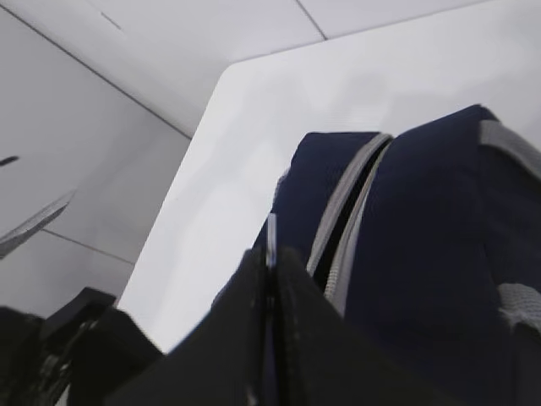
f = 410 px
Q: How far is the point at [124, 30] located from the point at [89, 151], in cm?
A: 35 centimeters.
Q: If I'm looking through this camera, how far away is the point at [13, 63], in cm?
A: 95 centimeters.
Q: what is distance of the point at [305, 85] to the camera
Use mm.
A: 658 millimeters.
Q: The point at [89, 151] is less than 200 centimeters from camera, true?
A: Yes.
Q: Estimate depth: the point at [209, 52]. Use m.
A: 0.84 meters.
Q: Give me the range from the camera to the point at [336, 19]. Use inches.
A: 25 inches.
